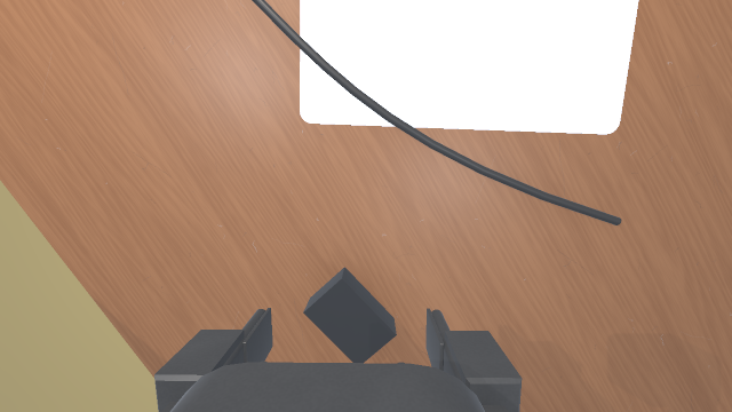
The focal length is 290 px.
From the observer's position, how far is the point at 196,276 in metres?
0.230

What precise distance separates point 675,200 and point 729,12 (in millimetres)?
129

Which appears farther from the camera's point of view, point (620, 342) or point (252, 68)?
point (620, 342)

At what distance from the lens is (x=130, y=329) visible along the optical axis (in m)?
0.238

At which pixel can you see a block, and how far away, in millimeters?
(350, 317), 206 millimeters

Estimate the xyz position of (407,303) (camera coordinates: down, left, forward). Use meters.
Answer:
(0.077, -0.033, 0.230)

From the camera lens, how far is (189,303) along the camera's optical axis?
0.767ft

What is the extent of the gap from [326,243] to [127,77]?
18.7 cm

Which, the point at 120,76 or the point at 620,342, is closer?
the point at 120,76

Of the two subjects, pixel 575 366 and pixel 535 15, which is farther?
pixel 575 366

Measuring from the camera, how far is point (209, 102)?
0.696 feet

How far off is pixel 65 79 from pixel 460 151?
0.291 metres

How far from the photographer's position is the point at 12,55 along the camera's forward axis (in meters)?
0.210

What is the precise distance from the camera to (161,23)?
0.674 feet

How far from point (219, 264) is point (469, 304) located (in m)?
0.198

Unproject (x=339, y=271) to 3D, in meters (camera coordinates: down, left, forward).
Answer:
(0.051, 0.021, 0.228)

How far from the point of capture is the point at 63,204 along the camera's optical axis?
22.4cm

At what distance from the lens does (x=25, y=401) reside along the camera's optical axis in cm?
123.5
